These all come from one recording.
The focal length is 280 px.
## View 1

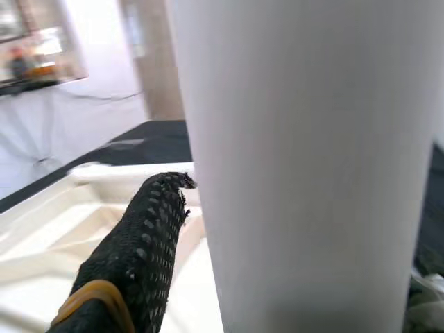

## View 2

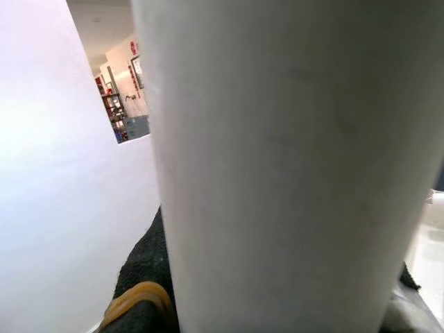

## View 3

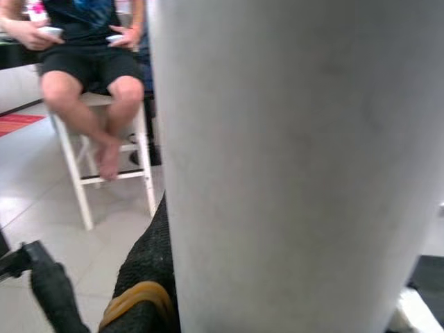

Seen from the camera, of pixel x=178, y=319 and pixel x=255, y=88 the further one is pixel x=178, y=319.
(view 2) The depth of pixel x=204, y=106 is 4.6 cm.
